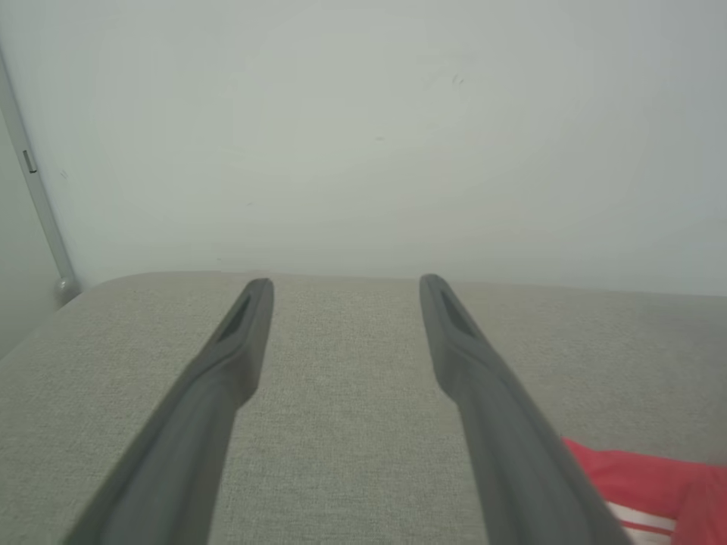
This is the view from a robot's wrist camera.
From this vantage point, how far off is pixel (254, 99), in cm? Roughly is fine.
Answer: 54 centimeters
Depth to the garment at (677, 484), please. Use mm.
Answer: 247 millimeters
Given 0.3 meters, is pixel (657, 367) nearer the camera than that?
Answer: no
